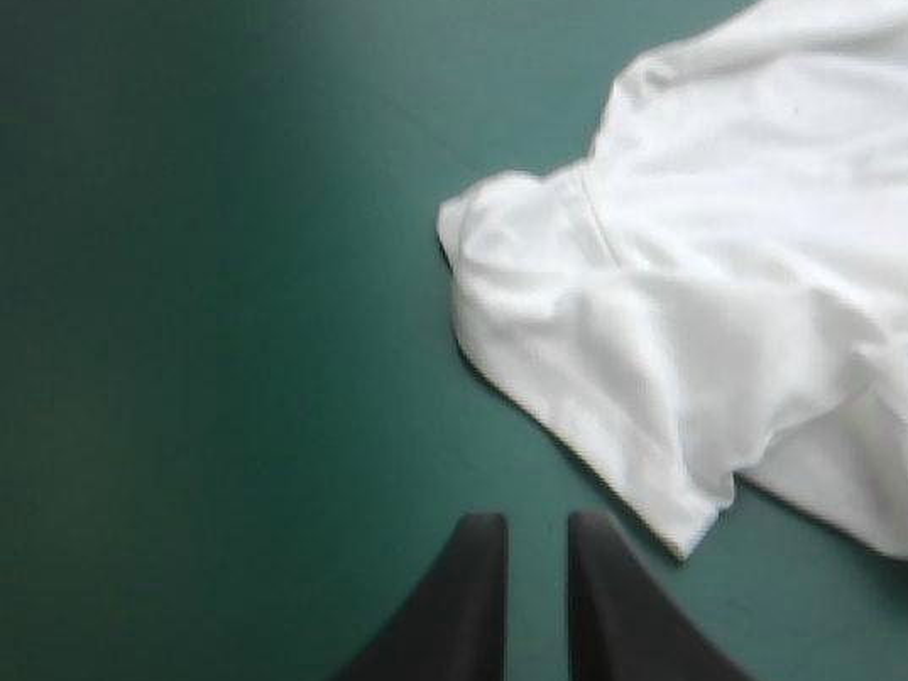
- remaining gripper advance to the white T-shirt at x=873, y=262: 20.6 centimeters.
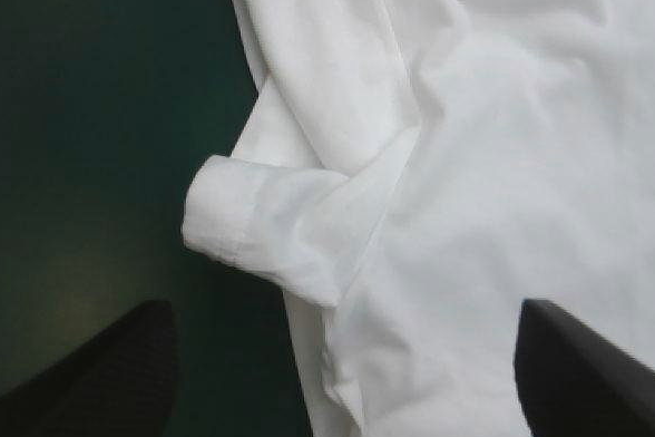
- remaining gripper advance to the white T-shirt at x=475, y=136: 15.4 centimeters.
